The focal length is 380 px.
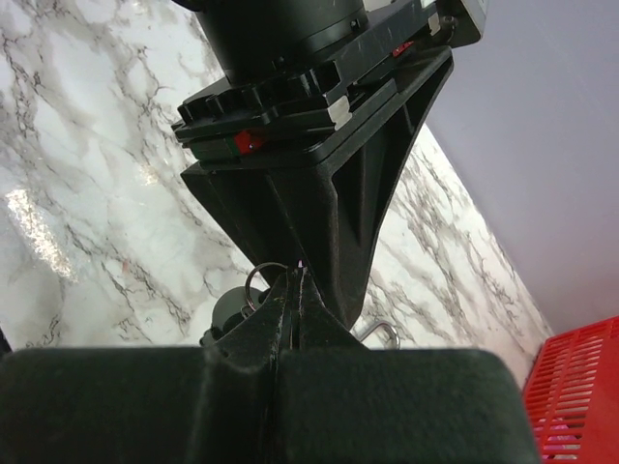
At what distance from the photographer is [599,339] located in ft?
1.84

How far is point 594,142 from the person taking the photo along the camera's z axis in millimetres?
580

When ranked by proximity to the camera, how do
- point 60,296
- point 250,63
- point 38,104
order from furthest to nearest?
point 38,104 → point 60,296 → point 250,63

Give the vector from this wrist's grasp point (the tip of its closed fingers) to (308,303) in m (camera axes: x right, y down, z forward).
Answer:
(0.005, 0.001, -0.038)

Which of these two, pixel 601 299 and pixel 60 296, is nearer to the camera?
pixel 60 296

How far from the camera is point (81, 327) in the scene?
0.28 m

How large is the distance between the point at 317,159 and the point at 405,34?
0.06 m

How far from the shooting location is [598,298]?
648 millimetres

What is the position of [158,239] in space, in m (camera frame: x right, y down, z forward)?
(-0.140, 0.005, 0.343)

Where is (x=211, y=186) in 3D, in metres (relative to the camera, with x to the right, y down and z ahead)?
(-0.038, -0.018, 0.143)

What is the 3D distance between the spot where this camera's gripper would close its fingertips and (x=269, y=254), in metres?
0.02

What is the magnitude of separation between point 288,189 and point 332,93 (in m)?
0.03

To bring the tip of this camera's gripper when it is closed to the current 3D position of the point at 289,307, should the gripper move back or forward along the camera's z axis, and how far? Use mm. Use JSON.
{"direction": "back", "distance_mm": 41}

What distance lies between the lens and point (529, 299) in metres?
0.70

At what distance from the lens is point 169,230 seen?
35.3 cm

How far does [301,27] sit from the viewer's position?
11.5 centimetres

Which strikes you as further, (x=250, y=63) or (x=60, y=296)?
(x=60, y=296)

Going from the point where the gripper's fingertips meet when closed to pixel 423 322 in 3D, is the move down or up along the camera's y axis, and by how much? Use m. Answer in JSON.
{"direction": "down", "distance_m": 0.098}

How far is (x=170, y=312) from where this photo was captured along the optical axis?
0.33m

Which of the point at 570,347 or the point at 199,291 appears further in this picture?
the point at 570,347

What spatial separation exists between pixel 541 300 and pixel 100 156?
2.472 ft

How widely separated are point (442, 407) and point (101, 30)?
1.594 feet

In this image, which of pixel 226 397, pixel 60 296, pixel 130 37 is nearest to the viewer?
pixel 226 397

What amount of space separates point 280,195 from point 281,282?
32 millimetres

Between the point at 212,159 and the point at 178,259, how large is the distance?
9.25 inches

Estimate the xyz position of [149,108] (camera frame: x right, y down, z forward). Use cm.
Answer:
(-16.8, -13.0, 39.0)

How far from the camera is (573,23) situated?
0.55 meters
